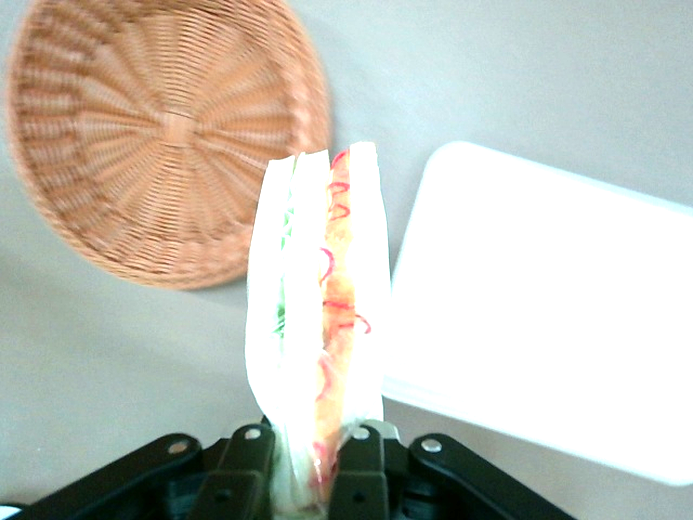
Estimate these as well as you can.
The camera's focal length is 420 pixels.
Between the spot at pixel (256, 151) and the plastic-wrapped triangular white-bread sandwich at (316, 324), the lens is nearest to the plastic-wrapped triangular white-bread sandwich at (316, 324).
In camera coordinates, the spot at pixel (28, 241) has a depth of 447 mm.
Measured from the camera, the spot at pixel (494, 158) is 404 mm away.
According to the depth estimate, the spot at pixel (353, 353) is 128 mm from the camera.
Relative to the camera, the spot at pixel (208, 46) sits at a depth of 386 mm.
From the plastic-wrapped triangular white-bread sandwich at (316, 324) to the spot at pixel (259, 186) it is 303 mm.
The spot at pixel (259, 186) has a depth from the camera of 407 mm.
